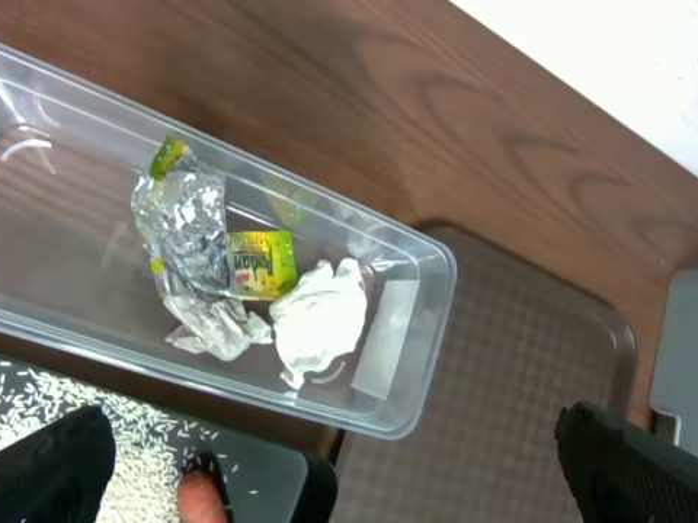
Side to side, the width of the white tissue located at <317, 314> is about 6 cm.
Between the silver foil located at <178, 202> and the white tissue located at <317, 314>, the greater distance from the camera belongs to the white tissue.
